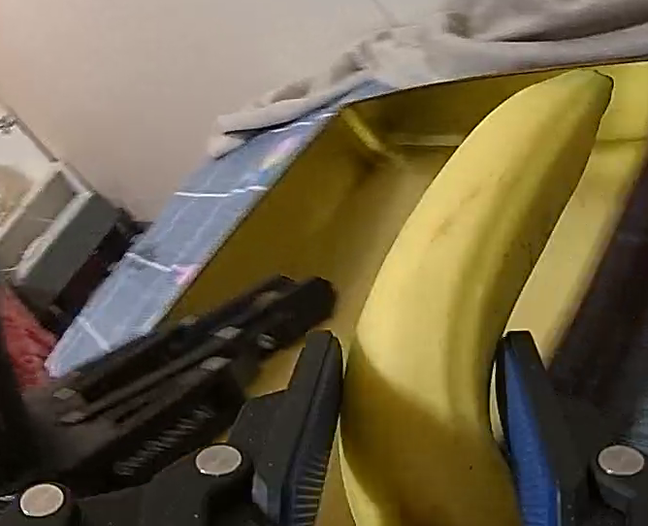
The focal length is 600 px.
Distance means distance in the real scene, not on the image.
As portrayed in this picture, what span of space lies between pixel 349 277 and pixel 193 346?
0.515 feet

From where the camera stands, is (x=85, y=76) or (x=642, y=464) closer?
(x=642, y=464)

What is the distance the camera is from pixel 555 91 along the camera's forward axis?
13.2 cm

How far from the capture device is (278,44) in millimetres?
746

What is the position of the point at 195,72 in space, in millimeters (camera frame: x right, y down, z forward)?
(-226, -316, 965)

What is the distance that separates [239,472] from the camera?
0.281 ft

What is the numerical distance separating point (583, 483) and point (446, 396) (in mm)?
35

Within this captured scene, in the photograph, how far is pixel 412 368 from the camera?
111mm

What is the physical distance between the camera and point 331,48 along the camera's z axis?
68.3 cm

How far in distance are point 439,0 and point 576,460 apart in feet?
1.704

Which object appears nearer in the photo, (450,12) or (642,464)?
(642,464)

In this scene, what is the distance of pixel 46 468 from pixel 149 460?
1.26 inches

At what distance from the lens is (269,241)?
43.1 centimetres

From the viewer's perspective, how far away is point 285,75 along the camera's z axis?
2.624 ft

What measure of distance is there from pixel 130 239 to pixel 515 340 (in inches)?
103.68

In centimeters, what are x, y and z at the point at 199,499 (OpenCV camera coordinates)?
(-1.9, 3.4, 8.0)

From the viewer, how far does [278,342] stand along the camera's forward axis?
21.6 centimetres

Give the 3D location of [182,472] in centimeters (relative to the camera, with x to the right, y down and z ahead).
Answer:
(-2.2, 3.2, 8.6)

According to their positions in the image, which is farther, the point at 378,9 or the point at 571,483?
the point at 378,9

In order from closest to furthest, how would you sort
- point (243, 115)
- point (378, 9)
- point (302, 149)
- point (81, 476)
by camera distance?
point (81, 476)
point (302, 149)
point (378, 9)
point (243, 115)

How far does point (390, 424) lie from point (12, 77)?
7.840 ft

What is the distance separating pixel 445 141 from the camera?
398 mm

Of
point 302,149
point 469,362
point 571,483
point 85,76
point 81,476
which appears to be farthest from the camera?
point 85,76
